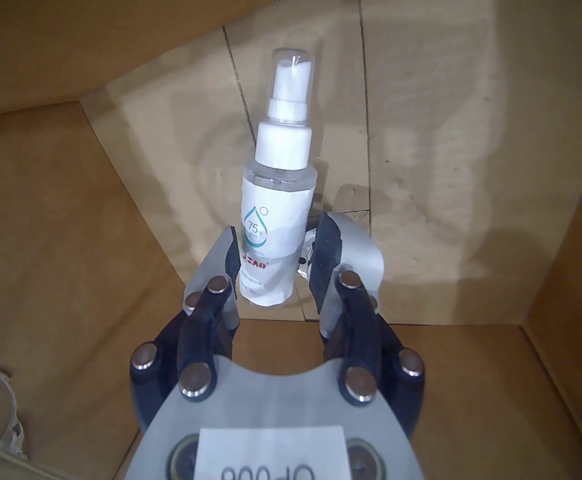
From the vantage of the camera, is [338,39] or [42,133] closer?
[338,39]

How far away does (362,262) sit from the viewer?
8.6cm

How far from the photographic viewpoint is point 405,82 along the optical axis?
3.60 inches

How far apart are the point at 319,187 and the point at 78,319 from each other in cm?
16.9

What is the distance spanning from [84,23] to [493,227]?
205mm

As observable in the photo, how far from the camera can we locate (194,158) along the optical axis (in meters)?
0.142

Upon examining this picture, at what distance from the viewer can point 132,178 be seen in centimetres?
16.3

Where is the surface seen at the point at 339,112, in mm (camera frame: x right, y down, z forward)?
(30, -62, 106)

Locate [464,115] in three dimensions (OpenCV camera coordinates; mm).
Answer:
(85, -55, 92)

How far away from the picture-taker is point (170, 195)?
16.3cm

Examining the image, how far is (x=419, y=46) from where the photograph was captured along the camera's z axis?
0.271ft

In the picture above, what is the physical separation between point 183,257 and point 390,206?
6.83 inches

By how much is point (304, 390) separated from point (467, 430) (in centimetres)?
14.3

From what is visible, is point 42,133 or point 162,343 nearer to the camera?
point 162,343

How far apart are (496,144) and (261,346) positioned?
214 mm

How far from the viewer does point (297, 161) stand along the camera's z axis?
0.290 ft

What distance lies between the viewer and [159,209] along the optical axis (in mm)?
174

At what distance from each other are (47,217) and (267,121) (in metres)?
0.139

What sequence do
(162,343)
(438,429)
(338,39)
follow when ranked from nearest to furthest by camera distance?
1. (162,343)
2. (338,39)
3. (438,429)

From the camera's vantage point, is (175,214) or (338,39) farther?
(175,214)

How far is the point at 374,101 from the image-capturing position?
0.099 meters

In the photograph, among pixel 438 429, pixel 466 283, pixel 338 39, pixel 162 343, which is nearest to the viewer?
pixel 162 343

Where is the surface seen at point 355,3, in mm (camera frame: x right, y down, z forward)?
(31, -94, 80)
